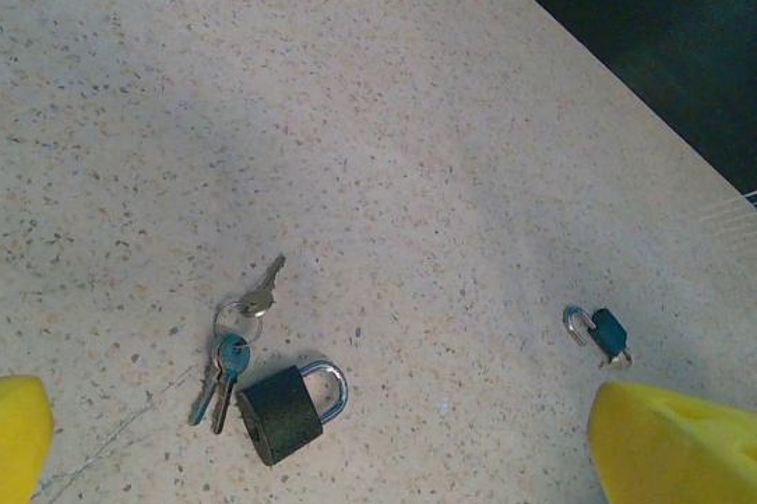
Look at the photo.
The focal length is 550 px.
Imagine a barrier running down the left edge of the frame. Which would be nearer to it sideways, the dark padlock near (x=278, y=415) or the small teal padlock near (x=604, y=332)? the dark padlock
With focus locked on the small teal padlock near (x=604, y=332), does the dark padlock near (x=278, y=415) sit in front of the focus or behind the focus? in front of the focus
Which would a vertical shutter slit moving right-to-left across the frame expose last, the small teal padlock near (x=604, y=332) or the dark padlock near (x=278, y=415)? the dark padlock
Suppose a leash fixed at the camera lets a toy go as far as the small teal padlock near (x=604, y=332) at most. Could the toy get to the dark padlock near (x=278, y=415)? yes
